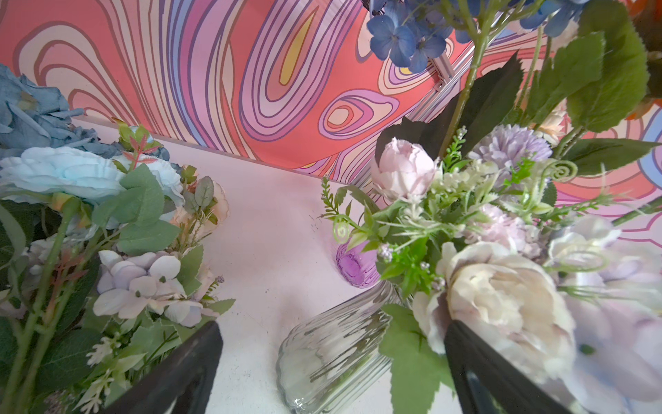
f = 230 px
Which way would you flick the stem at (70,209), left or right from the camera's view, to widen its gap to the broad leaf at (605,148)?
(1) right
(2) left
2
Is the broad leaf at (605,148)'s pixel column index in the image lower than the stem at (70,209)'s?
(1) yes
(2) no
2
